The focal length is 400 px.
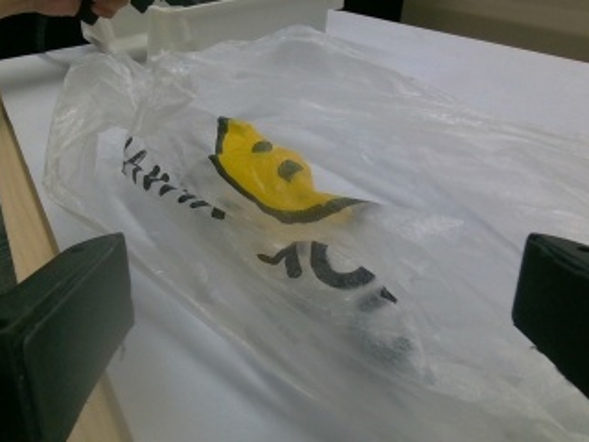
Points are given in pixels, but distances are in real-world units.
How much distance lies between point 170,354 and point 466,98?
0.32m

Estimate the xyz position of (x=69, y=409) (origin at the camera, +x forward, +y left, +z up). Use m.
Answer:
(0.064, 0.037, -0.031)

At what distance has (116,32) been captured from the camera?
20.96 inches

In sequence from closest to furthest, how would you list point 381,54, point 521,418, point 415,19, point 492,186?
1. point 521,418
2. point 492,186
3. point 381,54
4. point 415,19

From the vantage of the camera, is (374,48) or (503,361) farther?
(374,48)

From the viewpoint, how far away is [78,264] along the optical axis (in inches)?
2.84

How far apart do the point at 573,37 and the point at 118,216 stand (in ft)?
5.15

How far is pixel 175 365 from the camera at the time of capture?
16.5 centimetres

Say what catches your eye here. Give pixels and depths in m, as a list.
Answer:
- bag (337, 212): 0.153 m

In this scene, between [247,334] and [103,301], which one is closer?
[103,301]

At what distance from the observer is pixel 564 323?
3.06 inches

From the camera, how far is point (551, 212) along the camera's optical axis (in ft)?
0.75

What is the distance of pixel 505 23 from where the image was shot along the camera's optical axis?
1444mm

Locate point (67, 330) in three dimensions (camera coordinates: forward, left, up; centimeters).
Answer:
(6.3, 3.7, -1.8)

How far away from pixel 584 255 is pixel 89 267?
0.09 meters

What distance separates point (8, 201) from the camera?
0.27 metres

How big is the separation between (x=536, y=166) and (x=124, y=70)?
0.885 feet

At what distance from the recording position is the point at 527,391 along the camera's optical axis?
0.15 meters
